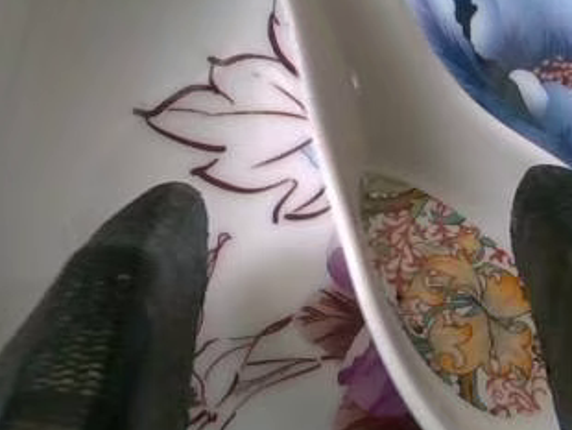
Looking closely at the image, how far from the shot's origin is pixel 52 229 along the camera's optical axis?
12.6cm

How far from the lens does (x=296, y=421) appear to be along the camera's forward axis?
0.370ft

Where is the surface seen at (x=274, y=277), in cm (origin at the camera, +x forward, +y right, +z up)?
(11.6, -0.2, -0.9)

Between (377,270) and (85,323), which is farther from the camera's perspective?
(377,270)

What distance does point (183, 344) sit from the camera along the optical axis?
0.278ft

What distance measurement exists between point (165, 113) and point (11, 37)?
28 mm

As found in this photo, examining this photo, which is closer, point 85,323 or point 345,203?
point 85,323

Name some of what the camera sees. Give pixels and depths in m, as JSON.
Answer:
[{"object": "white ceramic spoon", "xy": [351, 67], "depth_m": 0.111}, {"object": "white flowered plate", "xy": [37, 83], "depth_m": 0.127}]

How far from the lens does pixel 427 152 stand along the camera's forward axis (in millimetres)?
120

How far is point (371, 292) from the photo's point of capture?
0.386ft

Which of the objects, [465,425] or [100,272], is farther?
[465,425]

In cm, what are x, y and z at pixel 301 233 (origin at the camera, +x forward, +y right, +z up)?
(11.5, 0.2, -0.3)

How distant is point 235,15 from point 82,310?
71mm

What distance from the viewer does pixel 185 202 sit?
98 millimetres

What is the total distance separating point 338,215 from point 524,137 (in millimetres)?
34

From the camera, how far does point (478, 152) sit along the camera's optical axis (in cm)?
11.8

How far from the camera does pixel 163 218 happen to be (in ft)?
0.29

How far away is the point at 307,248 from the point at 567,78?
48mm
